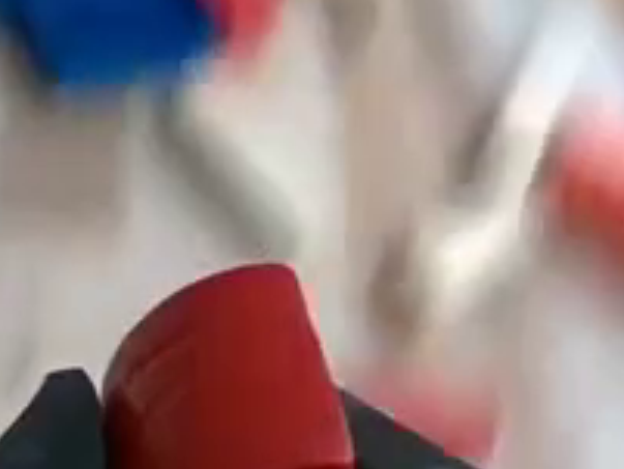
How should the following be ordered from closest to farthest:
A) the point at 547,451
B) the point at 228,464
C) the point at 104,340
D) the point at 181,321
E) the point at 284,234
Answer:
the point at 228,464 < the point at 181,321 < the point at 104,340 < the point at 284,234 < the point at 547,451

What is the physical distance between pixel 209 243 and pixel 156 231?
1.9cm

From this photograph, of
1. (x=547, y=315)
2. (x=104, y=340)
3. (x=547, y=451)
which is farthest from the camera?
(x=547, y=315)

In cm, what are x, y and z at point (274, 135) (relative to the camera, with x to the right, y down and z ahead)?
(-1.6, -3.8, 39.1)

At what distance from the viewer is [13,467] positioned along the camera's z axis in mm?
79

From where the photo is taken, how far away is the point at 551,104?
17.86 inches

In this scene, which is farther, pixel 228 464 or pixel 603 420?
pixel 603 420

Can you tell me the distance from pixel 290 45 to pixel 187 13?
0.062 m

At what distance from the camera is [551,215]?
44.1 cm

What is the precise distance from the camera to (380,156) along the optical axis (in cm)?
41.2

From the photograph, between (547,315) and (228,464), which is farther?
(547,315)

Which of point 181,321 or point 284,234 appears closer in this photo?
point 181,321

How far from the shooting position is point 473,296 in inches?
15.70

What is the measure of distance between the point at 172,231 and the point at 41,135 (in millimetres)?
56

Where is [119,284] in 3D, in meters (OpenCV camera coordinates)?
(-0.063, 0.016, 0.324)

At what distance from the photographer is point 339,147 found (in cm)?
40.4

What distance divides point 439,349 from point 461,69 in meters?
0.143

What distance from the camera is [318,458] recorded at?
83mm

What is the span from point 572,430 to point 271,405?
31.9 cm

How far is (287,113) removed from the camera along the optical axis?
1.310ft

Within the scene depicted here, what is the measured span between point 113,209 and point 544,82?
212mm

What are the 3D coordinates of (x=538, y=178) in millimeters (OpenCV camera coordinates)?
(89, -22, 436)

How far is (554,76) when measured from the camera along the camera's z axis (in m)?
0.466
